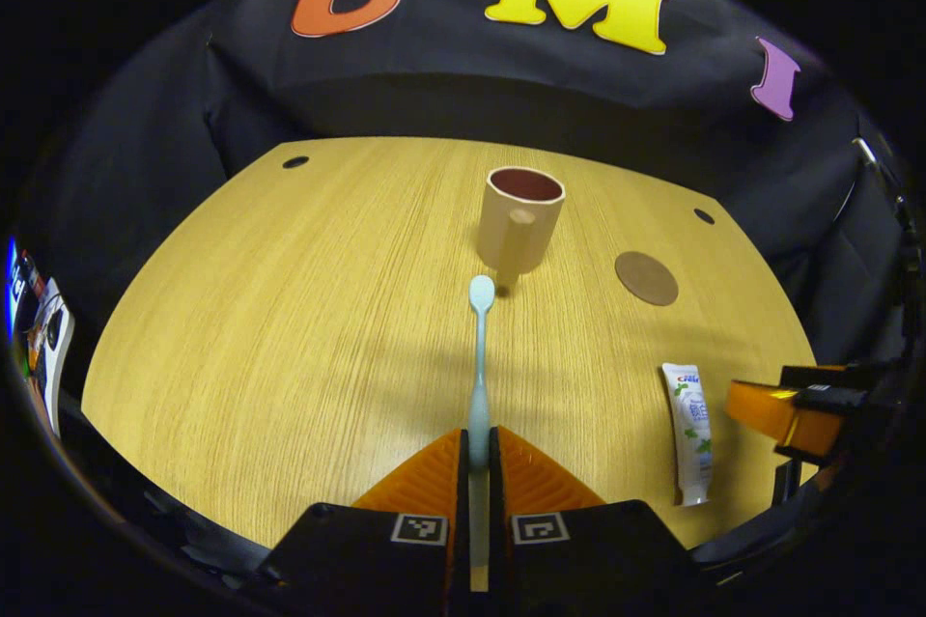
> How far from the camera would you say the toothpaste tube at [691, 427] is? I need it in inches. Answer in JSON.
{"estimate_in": 7.7}
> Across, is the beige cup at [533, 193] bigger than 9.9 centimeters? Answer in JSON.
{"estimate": false}
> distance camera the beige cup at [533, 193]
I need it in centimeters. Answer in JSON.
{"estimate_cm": 30.3}
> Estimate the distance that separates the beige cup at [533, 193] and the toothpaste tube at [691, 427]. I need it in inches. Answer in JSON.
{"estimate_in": 11.7}
